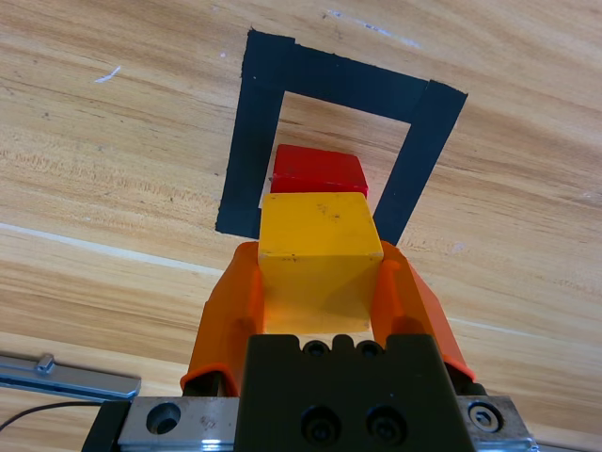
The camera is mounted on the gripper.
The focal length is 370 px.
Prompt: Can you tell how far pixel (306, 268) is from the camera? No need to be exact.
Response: Looks like 12 cm.

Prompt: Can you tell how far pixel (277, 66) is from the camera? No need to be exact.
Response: Looks like 16 cm.

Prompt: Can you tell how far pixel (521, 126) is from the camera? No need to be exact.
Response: Looks like 18 cm.

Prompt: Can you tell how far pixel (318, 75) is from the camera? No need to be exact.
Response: Looks like 17 cm.

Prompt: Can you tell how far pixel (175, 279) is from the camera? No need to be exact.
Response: Looks like 23 cm.

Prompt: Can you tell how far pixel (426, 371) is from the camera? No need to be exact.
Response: Looks like 7 cm.

